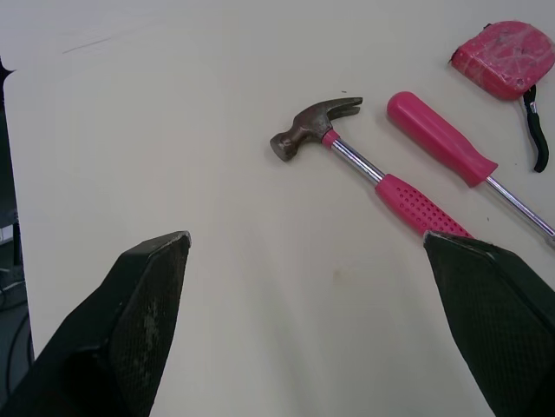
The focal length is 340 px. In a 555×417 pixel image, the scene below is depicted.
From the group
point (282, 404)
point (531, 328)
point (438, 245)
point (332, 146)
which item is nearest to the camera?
point (531, 328)

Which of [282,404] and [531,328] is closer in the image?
[531,328]

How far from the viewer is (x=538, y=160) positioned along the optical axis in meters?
0.239

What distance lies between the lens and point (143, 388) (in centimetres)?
6.6

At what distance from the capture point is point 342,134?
260 mm

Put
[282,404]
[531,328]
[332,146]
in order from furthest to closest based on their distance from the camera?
[332,146] → [282,404] → [531,328]

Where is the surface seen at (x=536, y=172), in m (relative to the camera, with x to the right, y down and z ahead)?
(0.180, -0.026, 0.238)

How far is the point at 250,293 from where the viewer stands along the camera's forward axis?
0.226 metres

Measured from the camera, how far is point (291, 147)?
0.804 ft

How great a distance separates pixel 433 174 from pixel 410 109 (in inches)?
1.91

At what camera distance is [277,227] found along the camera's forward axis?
240 millimetres

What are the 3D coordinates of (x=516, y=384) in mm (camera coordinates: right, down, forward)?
(45, 33, 64)

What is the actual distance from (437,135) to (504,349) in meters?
0.196

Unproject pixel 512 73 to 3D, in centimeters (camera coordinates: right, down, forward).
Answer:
(17.1, -9.9, 24.7)

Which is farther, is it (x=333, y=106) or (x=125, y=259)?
(x=333, y=106)

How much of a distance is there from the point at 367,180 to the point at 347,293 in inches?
3.18

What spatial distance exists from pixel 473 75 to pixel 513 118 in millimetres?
45

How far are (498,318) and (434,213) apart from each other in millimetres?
165

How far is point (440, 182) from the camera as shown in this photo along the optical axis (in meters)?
0.242

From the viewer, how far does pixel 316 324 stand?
21.6 cm

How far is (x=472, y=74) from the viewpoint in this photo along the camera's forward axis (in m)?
0.263

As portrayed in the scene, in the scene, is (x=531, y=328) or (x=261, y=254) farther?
(x=261, y=254)

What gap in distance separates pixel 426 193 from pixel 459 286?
17.3 cm
